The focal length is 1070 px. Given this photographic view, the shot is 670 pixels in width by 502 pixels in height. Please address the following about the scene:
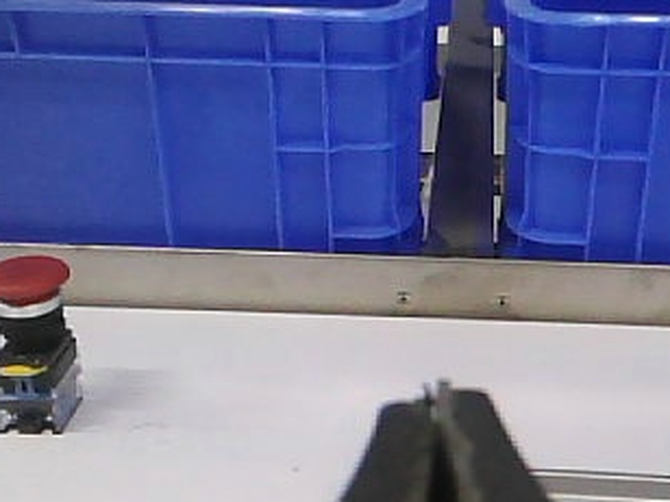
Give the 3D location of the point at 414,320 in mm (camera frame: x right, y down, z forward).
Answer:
(45, 39, 608)

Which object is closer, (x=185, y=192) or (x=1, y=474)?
(x=1, y=474)

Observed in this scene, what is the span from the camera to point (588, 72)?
1.757 ft

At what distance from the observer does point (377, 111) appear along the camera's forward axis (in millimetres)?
566

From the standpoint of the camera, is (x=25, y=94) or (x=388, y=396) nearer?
(x=388, y=396)

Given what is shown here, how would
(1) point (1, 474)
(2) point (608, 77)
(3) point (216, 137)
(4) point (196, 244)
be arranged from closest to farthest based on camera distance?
1. (1) point (1, 474)
2. (2) point (608, 77)
3. (3) point (216, 137)
4. (4) point (196, 244)

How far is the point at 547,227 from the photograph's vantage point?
0.593 meters

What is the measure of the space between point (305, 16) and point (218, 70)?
0.192ft

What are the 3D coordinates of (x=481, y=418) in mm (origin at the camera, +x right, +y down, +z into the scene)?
(15, 17, 107)

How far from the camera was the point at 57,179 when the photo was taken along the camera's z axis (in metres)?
0.617

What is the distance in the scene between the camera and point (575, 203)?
0.581m

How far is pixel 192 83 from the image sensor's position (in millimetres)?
571

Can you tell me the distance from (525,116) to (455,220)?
3.66 inches

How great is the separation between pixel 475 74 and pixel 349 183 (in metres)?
0.286

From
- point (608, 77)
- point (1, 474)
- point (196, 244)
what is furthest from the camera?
point (196, 244)

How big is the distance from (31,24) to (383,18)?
18.4 cm

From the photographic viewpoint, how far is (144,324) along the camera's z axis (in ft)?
2.009

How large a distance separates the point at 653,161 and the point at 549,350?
115 millimetres

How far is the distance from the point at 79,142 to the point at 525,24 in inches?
9.95

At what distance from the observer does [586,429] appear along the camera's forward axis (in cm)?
50.3

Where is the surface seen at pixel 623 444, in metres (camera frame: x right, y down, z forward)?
(0.133, 0.089, 0.491)

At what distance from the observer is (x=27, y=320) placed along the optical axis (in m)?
0.493

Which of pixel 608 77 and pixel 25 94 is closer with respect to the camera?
pixel 608 77
